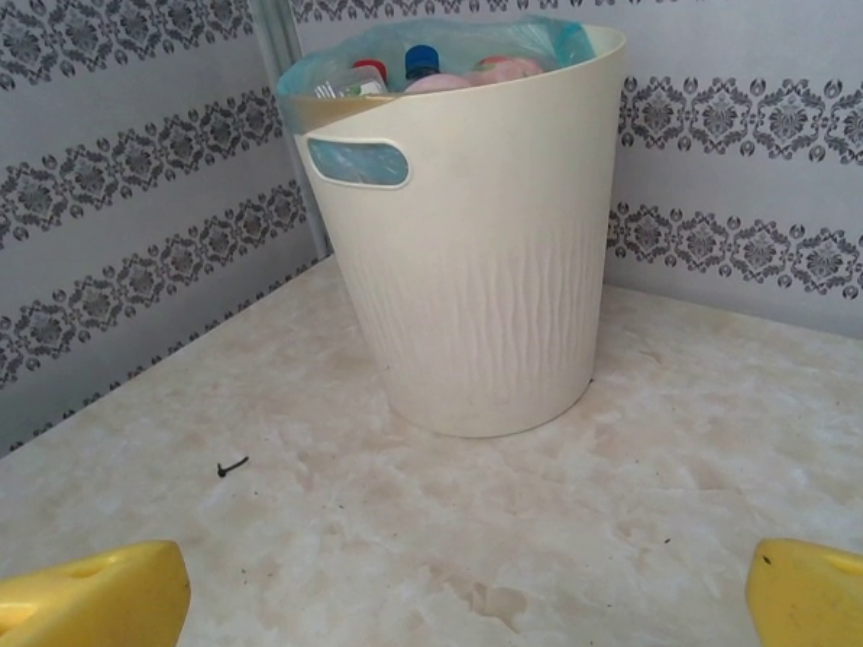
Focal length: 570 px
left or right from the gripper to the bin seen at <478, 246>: right
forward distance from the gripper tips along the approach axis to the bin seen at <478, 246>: 12.4 in
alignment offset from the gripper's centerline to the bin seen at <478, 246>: 0.4 in right / 1.2 in down
